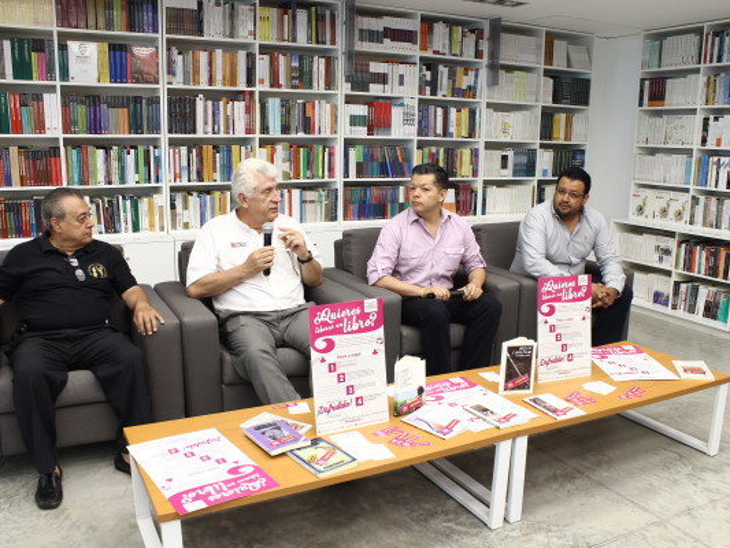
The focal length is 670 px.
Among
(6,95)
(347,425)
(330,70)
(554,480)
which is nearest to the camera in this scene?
(347,425)

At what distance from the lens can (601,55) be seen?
19.8 ft

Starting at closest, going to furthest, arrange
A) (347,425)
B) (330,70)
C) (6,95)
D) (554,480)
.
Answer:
(347,425) < (554,480) < (6,95) < (330,70)

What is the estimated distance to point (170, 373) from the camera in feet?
9.12

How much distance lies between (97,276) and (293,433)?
130 centimetres

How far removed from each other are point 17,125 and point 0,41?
0.48 m

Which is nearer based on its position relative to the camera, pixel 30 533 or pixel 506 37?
pixel 30 533

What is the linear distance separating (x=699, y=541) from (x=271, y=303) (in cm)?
193

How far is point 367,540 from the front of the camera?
2.25 m

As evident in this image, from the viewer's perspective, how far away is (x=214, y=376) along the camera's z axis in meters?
2.86

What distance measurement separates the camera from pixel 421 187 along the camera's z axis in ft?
11.4

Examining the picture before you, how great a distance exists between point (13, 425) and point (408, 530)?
154 cm

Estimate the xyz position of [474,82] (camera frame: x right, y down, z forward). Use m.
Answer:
(0.90, -1.57, 5.51)

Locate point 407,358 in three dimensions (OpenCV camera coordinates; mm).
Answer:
(146, 290, 2318)

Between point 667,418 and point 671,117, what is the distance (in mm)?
3000

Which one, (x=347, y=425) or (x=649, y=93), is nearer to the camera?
(x=347, y=425)

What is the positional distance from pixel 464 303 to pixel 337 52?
93.9 inches

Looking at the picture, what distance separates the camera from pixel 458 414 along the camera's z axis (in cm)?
230

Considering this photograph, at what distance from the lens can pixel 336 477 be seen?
1878mm

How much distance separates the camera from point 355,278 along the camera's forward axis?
359cm

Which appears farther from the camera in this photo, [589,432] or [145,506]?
[589,432]

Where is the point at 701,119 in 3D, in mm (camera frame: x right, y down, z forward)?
(2583, -1181, 5133)

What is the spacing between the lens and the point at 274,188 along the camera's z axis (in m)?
3.07
